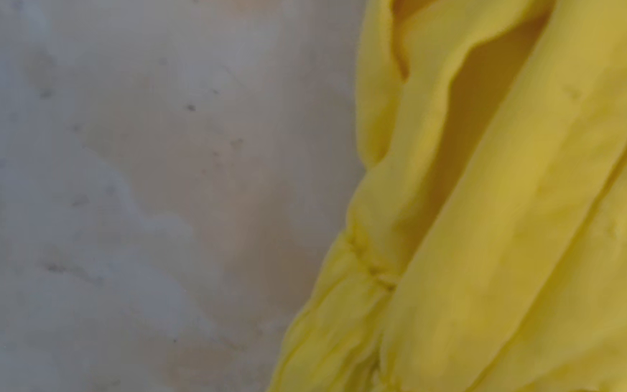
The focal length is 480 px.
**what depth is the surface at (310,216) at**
It's roughly 9.9 cm from the lens.

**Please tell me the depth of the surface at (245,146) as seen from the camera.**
The depth is 9.5 cm.

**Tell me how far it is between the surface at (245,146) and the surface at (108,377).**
It comes to 5.3 cm.

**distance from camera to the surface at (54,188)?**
Its depth is about 9.4 cm.

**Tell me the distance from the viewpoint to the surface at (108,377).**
Roughly 10.3 cm from the viewpoint.

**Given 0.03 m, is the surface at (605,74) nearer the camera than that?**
No

